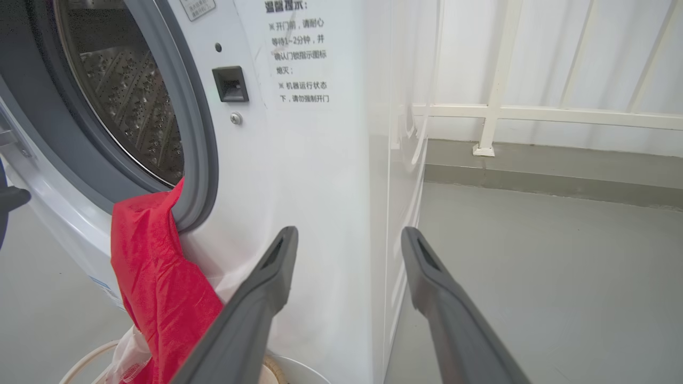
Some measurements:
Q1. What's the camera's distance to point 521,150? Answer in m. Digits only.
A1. 0.959

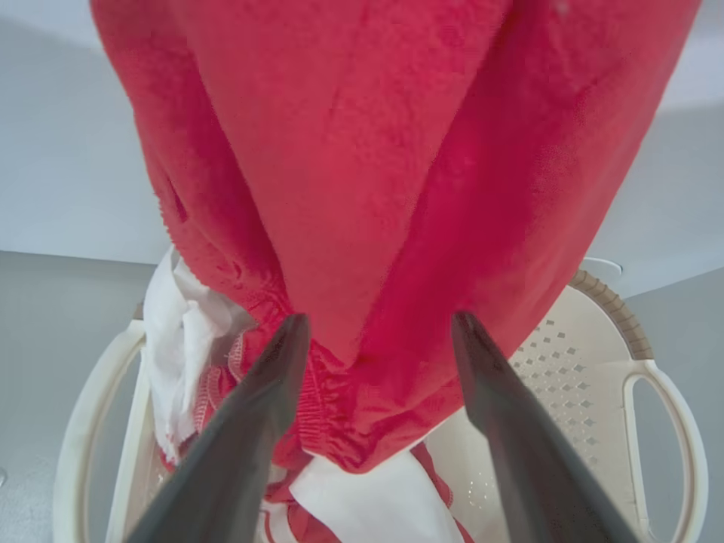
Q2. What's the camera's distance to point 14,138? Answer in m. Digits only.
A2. 0.157

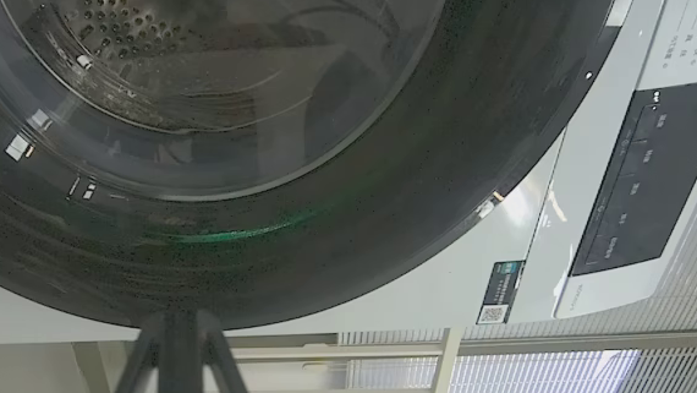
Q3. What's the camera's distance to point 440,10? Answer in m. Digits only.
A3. 0.400

